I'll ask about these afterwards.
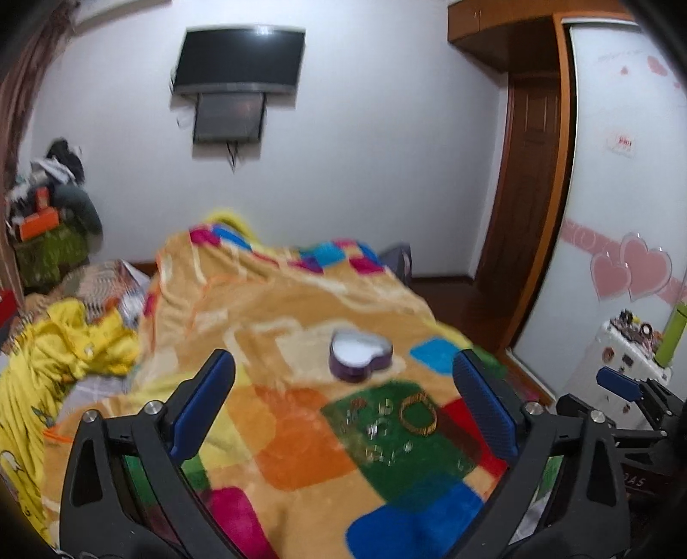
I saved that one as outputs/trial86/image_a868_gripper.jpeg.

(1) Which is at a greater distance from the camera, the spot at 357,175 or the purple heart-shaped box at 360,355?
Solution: The spot at 357,175.
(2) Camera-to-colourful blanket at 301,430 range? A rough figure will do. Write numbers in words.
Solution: Two hundred forty millimetres.
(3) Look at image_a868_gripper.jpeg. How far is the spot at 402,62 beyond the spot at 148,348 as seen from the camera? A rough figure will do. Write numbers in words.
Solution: Eight hundred eighty-six millimetres.
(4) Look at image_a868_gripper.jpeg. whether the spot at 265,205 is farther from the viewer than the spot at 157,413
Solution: Yes.
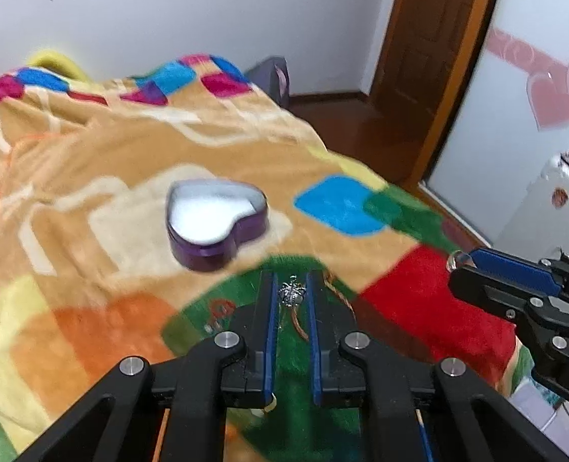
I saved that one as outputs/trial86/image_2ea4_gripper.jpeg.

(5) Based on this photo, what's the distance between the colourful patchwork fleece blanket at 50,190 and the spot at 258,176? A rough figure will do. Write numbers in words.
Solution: Two hundred sixty-three millimetres.
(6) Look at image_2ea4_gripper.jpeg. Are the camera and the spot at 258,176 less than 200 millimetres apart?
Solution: No.
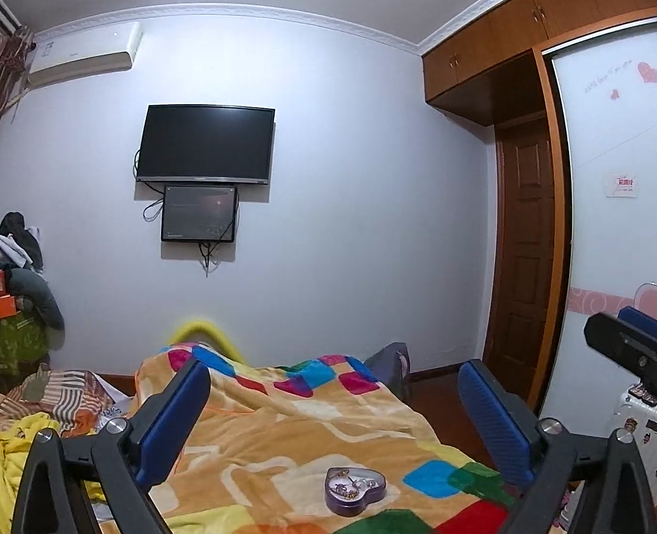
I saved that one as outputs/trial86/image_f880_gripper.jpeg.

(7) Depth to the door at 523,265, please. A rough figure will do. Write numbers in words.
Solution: One thousand eight hundred thirty-six millimetres.
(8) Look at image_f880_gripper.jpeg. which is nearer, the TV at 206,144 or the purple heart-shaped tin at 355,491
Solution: The purple heart-shaped tin.
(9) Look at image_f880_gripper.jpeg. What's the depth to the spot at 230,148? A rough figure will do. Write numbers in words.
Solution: One thousand four hundred fifty-six millimetres.
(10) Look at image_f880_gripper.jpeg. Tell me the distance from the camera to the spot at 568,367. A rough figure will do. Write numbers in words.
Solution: Nine hundred forty-four millimetres.
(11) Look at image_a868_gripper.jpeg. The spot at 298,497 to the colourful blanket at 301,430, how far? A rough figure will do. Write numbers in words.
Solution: Seventy-six millimetres.
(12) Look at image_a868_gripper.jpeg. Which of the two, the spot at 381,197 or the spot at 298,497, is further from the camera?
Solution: The spot at 381,197.
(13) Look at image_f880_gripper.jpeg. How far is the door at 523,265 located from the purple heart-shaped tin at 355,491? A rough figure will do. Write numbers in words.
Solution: Two thousand twenty-four millimetres.
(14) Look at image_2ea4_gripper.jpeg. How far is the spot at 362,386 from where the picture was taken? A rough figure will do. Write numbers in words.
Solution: Sixty-eight millimetres.
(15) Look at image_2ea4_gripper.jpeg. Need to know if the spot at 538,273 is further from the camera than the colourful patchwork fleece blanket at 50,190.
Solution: No.
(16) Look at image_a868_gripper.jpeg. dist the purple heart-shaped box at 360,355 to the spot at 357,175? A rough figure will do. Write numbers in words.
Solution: One thousand four hundred fifty-two millimetres.
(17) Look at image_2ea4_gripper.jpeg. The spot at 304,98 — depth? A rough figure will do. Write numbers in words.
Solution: One thousand nine hundred sixty-one millimetres.
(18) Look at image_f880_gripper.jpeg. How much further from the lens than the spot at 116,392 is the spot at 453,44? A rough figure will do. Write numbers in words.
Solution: Six hundred ninety-eight millimetres.
